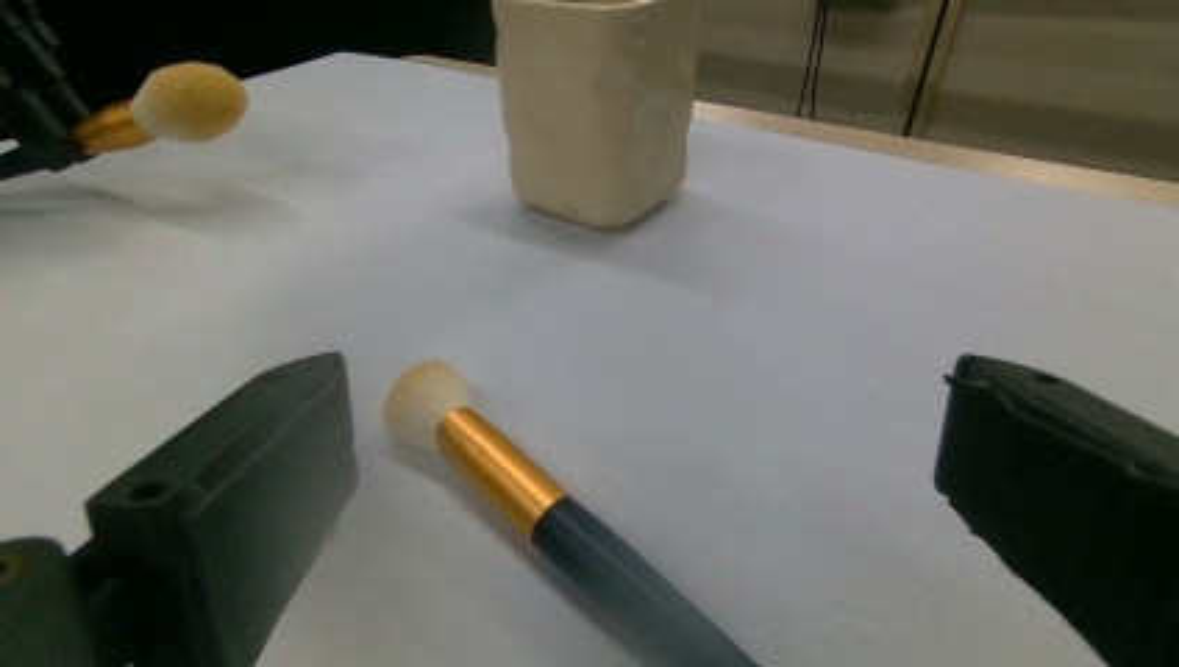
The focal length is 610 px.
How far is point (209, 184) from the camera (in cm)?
38.7
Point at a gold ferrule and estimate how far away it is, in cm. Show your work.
Location: (488, 459)
Endpoints: (476, 487), (516, 448)
Size in the image = √((516 − 476)² + (487 − 448)²) = 56 px
Actual size ≈ 1.6 cm
Depth = focal length × actual size ÷ size in the image = 610 × 1.6 ÷ 56 = 17.4 cm
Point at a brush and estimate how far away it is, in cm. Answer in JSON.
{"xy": [432, 418], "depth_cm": 18.7}
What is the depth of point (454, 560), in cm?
17.1
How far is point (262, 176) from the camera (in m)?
0.392
